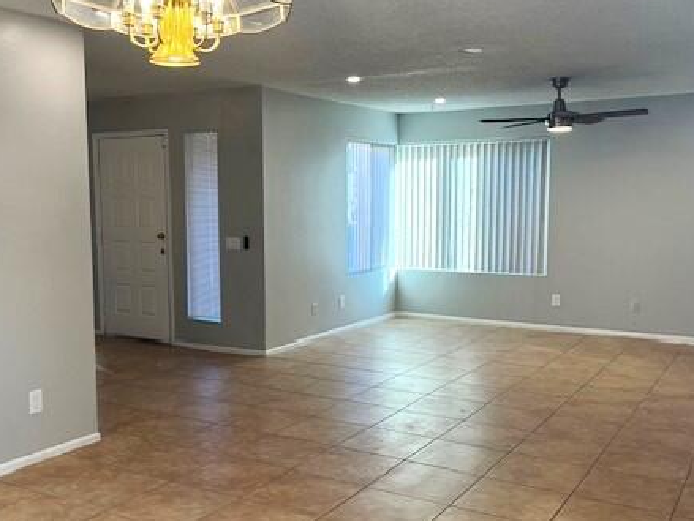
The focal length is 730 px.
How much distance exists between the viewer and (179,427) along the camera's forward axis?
467cm

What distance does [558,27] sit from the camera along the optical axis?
14.1ft

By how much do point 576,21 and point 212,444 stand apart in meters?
3.21

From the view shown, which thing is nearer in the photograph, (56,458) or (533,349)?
(56,458)

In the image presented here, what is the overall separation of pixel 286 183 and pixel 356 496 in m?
3.82

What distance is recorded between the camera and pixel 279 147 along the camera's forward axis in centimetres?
673

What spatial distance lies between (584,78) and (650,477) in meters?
3.49

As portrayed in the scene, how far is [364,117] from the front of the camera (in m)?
8.12

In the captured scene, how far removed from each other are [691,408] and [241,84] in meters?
4.36

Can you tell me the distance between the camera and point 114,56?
4947mm

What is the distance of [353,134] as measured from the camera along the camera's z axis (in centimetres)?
791

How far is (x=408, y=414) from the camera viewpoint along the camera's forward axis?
4.97m

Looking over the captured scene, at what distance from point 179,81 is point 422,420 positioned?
3.46 metres

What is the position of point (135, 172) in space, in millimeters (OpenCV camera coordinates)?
(-2143, -886, 7337)

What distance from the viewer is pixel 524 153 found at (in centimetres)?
808

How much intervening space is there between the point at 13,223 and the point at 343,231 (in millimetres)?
4347

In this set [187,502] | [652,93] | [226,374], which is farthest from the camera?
[652,93]

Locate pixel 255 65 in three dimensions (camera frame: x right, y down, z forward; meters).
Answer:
(-0.68, -1.44, 5.40)

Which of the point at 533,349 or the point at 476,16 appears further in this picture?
the point at 533,349

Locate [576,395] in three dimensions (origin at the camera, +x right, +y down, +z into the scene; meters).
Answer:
(1.70, 1.00, 5.47)

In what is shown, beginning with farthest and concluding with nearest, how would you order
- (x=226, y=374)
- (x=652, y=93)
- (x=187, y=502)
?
(x=652, y=93), (x=226, y=374), (x=187, y=502)

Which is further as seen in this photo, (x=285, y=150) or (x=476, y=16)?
(x=285, y=150)

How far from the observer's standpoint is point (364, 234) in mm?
8312
